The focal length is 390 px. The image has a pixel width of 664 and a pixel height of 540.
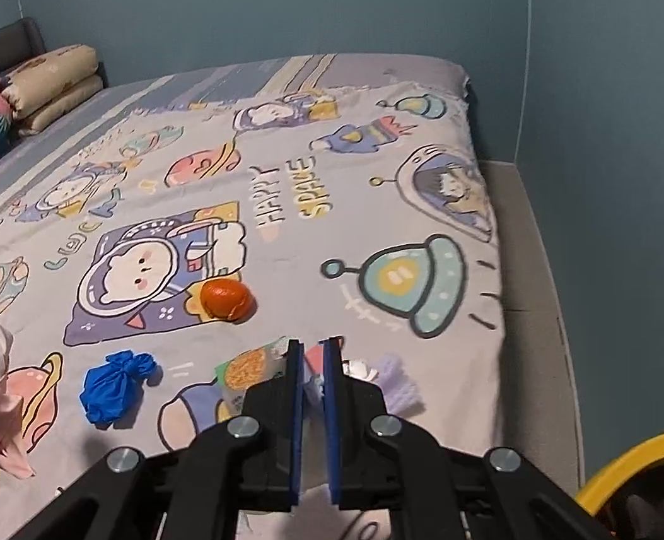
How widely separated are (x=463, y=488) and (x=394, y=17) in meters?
1.605

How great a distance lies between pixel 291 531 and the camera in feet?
0.803

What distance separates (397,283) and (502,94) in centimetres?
135.8

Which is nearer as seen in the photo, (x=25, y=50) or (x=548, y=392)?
(x=548, y=392)

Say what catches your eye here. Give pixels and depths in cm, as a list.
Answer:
- orange (226, 299): 41.0 cm
- bed (377, 144): 69.2 cm
- snack packet (248, 371): 32.2 cm
- crumpled blue glove (115, 387): 32.0 cm

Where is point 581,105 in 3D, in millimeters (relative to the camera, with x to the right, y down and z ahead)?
(671, -423, 804)

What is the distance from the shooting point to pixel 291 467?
0.246 ft

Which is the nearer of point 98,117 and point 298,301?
point 298,301

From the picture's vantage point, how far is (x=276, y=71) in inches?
50.05

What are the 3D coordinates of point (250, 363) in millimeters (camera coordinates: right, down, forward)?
(-71, 82, 327)

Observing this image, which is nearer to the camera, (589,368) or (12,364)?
(12,364)

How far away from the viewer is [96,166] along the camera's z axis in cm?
81.4

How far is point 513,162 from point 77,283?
168.8 centimetres

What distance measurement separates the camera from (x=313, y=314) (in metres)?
0.411

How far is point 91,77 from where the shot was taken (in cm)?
154.8

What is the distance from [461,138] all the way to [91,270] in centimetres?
73.8

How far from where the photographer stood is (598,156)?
733mm

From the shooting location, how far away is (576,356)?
803 millimetres
